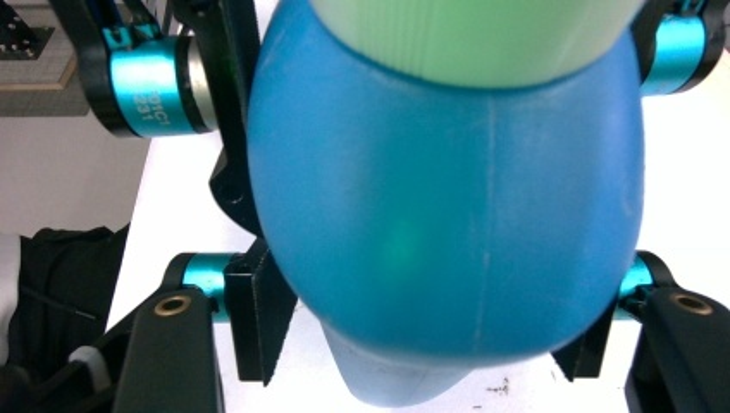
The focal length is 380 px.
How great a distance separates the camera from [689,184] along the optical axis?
0.291 meters

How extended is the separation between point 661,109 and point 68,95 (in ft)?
3.655

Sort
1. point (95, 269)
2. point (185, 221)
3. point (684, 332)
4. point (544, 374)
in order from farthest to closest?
point (95, 269)
point (185, 221)
point (544, 374)
point (684, 332)

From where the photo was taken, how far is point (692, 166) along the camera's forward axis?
29.9 centimetres

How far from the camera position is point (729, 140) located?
1.027 ft

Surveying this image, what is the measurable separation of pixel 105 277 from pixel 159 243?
0.347 ft

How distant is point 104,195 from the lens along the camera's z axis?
0.747m

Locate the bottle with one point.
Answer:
[448,191]

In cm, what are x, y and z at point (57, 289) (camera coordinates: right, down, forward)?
(-26.0, 7.1, 31.5)

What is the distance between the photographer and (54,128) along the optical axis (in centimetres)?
83.4

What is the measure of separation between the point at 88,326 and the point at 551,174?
1.238ft

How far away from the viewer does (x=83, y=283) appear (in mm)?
319

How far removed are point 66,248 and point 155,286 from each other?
16.0cm

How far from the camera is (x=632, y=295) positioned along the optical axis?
72mm

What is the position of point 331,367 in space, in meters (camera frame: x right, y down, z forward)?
(-0.020, 0.097, 0.224)

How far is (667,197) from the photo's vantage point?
285mm

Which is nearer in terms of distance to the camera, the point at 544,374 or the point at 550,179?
the point at 550,179

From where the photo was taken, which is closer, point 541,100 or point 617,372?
point 541,100
